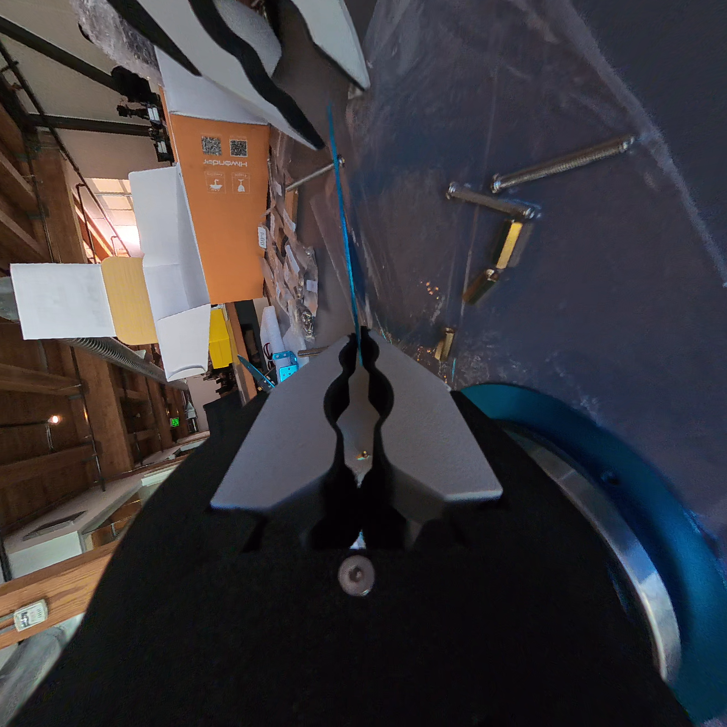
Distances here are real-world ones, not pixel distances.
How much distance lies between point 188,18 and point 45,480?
661.5 cm

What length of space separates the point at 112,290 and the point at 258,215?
1049 millimetres

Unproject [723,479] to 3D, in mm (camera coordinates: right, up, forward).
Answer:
(85, -27, 72)

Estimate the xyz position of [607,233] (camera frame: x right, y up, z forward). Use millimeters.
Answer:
(65, 35, 82)

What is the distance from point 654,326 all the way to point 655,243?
0.020 m

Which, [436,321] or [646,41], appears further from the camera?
[436,321]

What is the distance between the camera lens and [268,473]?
0.071m

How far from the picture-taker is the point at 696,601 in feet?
0.264

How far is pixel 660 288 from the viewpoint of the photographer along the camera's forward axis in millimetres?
75

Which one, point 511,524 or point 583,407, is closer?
point 511,524

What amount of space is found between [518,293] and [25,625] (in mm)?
2986

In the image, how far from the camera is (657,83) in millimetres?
68

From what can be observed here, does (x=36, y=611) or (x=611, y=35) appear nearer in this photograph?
(x=611, y=35)

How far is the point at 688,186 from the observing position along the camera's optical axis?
67 mm

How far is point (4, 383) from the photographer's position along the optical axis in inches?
147.46

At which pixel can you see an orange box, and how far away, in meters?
(220,220), 0.364 meters

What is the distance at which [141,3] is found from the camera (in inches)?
5.45

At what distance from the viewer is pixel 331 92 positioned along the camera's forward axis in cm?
18.8
